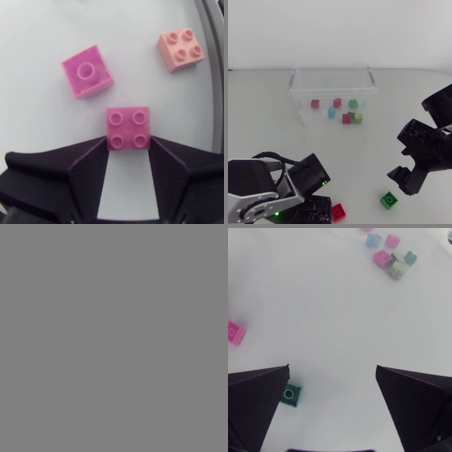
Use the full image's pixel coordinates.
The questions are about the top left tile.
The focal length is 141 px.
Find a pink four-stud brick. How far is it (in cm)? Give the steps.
Pixel: (128, 128)
Opposite edges: (106, 128), (149, 127)
Size in the image = √((149 − 106)² + (128 − 127)²) = 43 px
True size ≈ 3.0 cm
Depth = focal length × true size / size in the image = 141 × 3.0 / 43 = 9.8 cm
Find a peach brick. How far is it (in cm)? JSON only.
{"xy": [181, 50], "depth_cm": 10.3}
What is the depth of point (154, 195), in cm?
11.2
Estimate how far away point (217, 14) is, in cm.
9.6
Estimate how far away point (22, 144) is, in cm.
11.3
